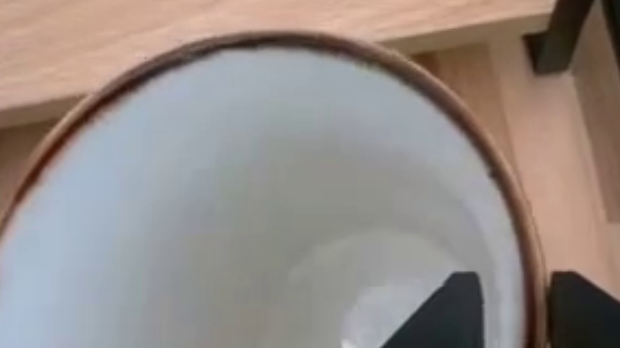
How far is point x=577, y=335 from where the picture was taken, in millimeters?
81 millimeters.
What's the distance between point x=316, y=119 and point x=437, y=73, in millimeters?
116 millimeters.
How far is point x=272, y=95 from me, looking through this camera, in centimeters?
13.1 centimeters.
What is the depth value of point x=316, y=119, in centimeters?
13.3 centimeters.
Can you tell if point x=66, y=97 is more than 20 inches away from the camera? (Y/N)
N.
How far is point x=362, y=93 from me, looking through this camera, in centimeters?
12.4 centimeters.
